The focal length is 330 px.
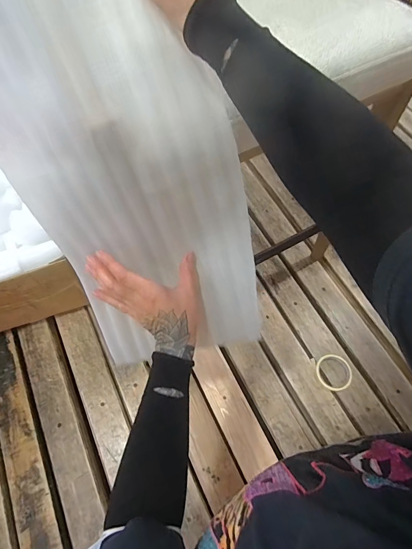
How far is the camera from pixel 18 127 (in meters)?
0.313

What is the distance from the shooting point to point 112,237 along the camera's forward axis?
1.390 feet

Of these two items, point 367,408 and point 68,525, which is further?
point 367,408

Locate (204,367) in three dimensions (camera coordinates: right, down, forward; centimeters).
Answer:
(-0.4, 24.7, 87.2)

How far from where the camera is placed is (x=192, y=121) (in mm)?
349

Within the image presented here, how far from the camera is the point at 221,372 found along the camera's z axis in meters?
0.877

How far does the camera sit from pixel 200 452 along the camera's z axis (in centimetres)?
79.8

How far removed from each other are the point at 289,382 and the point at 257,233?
0.468 meters

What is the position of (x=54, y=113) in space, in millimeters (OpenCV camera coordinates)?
(-140, -150, 306)

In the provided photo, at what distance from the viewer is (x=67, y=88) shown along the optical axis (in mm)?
297

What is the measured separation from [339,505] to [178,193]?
32.9 cm

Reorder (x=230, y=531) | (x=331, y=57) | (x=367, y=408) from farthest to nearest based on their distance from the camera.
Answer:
(x=367, y=408) > (x=331, y=57) > (x=230, y=531)

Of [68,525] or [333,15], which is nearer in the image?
[333,15]

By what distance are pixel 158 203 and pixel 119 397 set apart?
636 mm

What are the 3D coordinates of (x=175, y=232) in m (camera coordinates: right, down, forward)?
(-0.040, -0.056, 0.432)

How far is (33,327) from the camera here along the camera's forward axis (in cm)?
94.3

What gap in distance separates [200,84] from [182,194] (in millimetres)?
117

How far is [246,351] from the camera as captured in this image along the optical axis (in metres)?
0.893

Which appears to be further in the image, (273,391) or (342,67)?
(273,391)

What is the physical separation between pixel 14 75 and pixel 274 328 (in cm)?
81.1

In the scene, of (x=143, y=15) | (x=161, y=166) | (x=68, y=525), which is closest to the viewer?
(x=143, y=15)

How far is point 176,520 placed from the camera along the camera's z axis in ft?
1.232

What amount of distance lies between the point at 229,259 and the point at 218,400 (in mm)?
523
